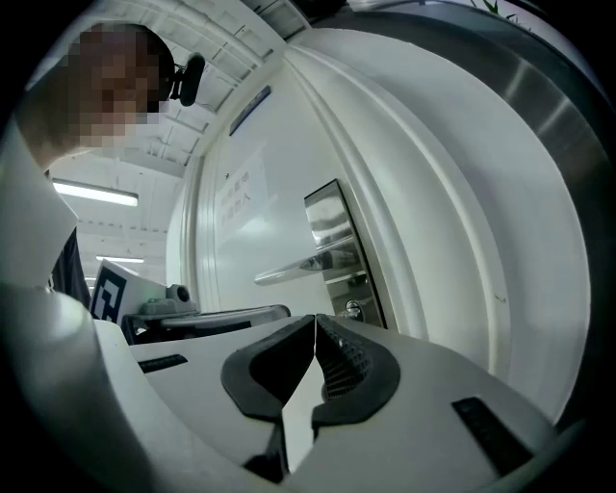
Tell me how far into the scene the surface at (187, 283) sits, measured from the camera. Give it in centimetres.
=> 57.3 centimetres
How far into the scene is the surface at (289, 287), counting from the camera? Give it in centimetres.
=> 26.2 centimetres
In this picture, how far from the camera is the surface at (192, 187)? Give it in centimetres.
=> 68.9 centimetres
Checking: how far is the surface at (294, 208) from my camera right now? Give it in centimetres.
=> 27.3 centimetres
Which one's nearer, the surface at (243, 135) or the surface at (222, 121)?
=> the surface at (243, 135)
